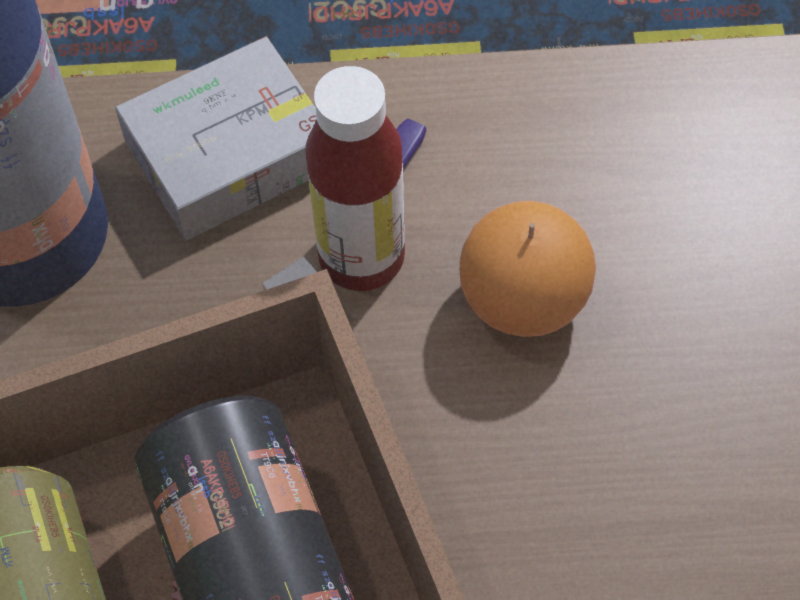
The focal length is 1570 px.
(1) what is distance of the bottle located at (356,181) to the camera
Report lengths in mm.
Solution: 688 millimeters.
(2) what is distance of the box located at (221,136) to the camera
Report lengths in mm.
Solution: 780 millimeters.
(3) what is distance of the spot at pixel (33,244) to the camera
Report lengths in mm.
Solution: 730 millimeters.
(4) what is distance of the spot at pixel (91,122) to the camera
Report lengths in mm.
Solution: 824 millimeters.
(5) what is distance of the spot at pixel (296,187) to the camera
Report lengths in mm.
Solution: 802 millimeters.
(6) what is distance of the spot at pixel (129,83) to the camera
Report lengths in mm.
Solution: 835 millimeters.
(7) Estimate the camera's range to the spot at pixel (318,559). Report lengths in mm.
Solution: 633 millimeters.
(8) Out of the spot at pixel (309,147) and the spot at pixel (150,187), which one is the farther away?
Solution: The spot at pixel (150,187).
